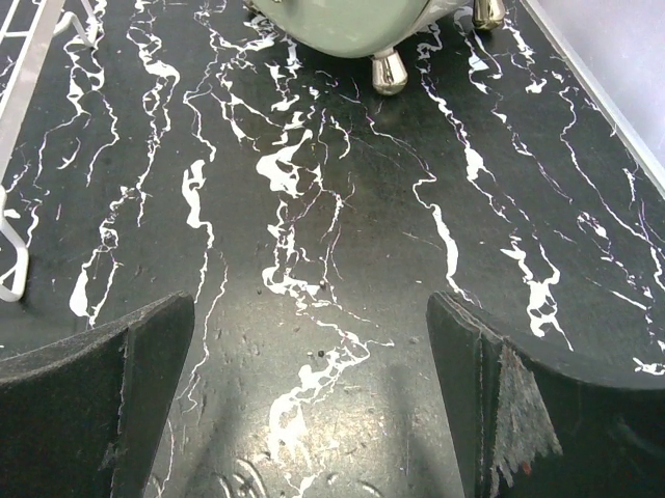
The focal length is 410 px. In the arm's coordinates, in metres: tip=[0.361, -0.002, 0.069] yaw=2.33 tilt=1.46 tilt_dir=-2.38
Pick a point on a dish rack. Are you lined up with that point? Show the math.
Dish rack: pixel (52, 20)
Spot straight below the gripper: (314, 352)
Offset right in the image ≈ -0.166 m
Offset up in the image ≈ 0.199 m
Image right, in the arm's axes = (cos(yaw), sin(yaw)) = (cos(2.33), sin(2.33)) = (-0.688, 0.725)
Image up, in the arm's axes = (-sin(yaw), cos(yaw)) = (-0.725, -0.688)
Move = offset right × image right + offset up × image up = -0.166 × (-0.688, 0.725) + 0.199 × (-0.725, -0.688) = (-0.030, -0.257) m
New position = tip + move = (0.361, -0.002) + (-0.030, -0.257) = (0.331, -0.259) m
Distance to move = √((-0.030)² + (-0.257)²) = 0.259 m
Lined up (within 0.02 m)? 0.259 ≥ 0.02, so no
